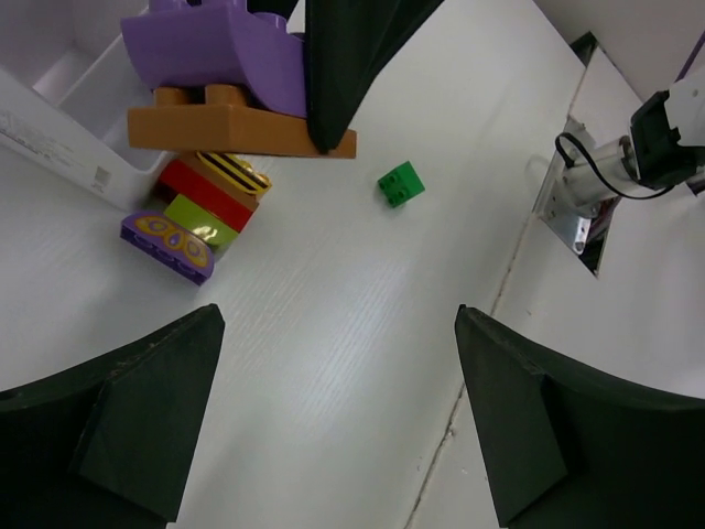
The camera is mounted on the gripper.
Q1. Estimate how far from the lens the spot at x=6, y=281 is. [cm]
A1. 25.3 cm.

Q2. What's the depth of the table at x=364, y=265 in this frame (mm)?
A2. 382 mm.

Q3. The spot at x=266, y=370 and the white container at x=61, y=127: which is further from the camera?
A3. The spot at x=266, y=370.

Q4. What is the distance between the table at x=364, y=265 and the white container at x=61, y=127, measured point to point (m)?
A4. 0.238 m.

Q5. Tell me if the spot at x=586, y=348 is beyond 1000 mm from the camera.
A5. No.

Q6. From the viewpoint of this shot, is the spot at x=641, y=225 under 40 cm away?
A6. No.

